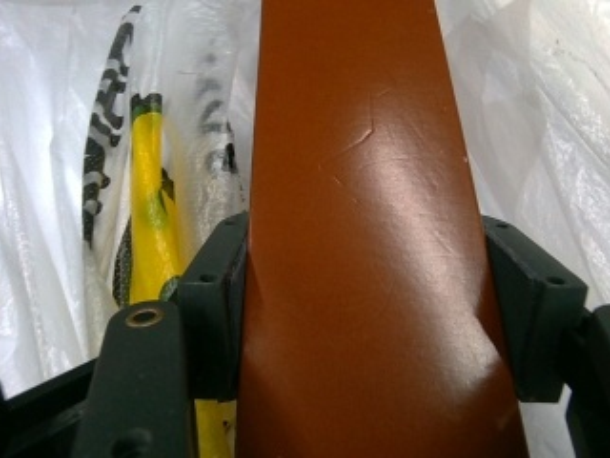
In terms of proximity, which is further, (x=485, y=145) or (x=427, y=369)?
(x=485, y=145)

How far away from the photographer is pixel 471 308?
0.08m

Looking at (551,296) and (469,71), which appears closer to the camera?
(551,296)

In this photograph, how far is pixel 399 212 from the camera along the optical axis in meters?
0.09

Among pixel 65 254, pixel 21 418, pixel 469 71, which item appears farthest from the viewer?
pixel 469 71

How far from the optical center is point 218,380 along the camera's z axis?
78 millimetres

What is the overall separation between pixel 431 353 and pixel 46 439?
2.55 inches

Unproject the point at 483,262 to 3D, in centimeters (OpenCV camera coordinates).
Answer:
(3.7, 0.7, 8.3)

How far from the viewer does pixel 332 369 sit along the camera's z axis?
7.6cm

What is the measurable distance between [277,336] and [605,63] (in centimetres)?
19.4

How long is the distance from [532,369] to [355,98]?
0.235 ft

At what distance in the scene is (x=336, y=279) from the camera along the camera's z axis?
83mm

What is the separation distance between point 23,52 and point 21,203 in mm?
78

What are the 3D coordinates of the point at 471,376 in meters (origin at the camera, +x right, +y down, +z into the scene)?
(0.031, 0.027, 0.074)

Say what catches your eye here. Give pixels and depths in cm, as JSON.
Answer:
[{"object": "box", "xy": [365, 191], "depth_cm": 9.1}]

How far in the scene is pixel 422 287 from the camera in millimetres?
82

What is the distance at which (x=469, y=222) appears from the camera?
8.7 centimetres

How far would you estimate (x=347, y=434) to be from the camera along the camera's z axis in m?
0.07
